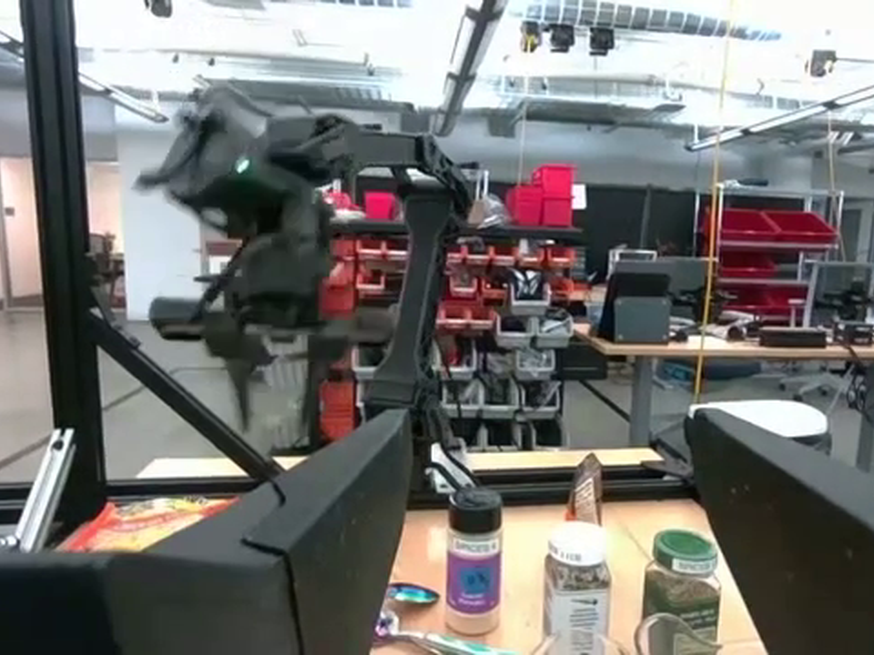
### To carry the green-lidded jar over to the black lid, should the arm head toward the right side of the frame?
no

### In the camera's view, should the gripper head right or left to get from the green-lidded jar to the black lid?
left

